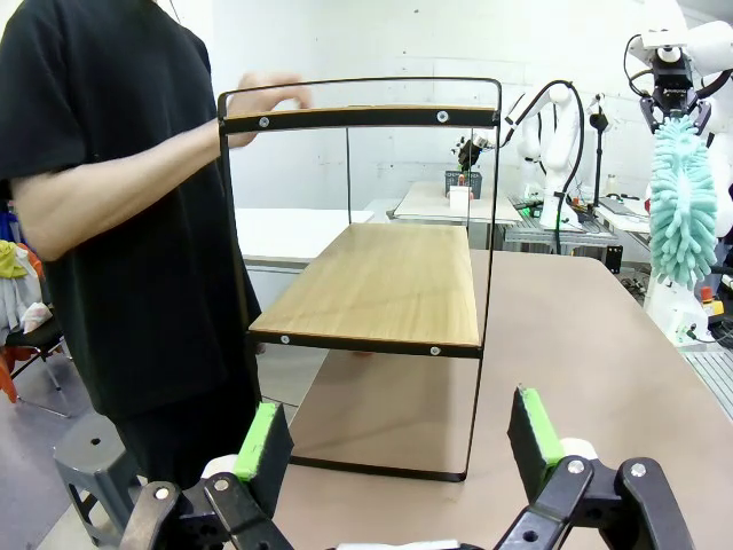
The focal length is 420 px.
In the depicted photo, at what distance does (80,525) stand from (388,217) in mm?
1901

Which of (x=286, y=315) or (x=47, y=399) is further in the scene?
(x=47, y=399)

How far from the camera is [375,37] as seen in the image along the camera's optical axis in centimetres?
308.5

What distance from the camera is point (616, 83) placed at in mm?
2827

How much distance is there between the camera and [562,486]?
8.0cm

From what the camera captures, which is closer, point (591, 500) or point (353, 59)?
point (591, 500)

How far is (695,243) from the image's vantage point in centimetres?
26.4

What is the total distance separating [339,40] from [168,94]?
3223 mm

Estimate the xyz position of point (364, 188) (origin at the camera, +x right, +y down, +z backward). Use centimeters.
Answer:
(-2.1, -81.7, -359.7)

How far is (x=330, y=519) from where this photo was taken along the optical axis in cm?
33.6

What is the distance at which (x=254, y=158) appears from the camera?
95.35 inches

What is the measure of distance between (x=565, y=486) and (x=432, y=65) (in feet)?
11.729

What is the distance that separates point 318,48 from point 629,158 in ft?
9.385

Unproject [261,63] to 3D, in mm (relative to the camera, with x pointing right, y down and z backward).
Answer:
(-659, -1361, -2296)

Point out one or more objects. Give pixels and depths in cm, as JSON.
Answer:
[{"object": "shelf", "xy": [378, 288], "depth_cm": 43.3}]

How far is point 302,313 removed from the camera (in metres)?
0.377

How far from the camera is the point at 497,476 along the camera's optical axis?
38.0 centimetres

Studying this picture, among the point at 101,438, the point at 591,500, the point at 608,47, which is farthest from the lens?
the point at 608,47
